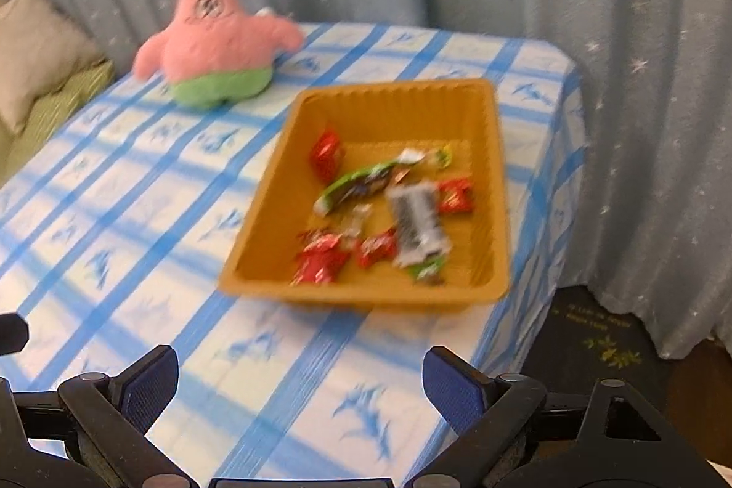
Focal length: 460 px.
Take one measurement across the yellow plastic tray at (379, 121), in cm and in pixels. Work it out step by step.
Actual size ≈ 21.3 cm
Opposite edges: (252, 201), (504, 192)
Size in the image = √((504 - 252)² + (201 - 192)²) = 252 px
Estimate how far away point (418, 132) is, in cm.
48.6
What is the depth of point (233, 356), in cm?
38.2
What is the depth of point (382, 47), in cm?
68.7
